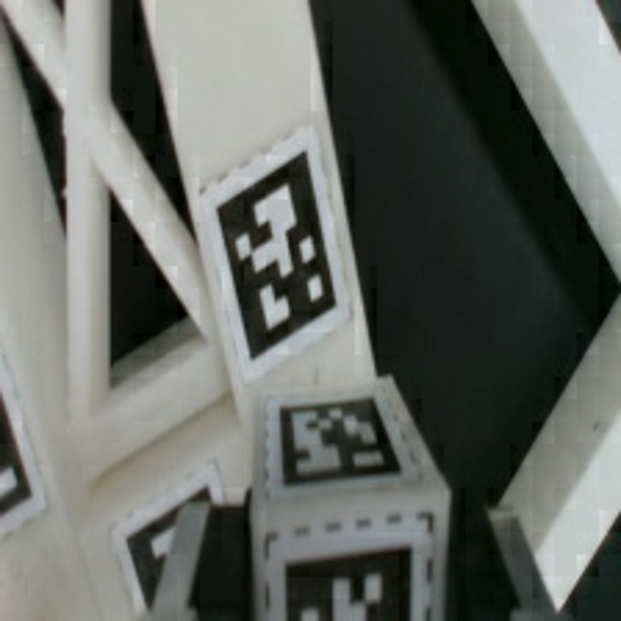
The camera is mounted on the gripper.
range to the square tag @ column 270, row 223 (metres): 0.103
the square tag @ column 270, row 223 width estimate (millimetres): 28
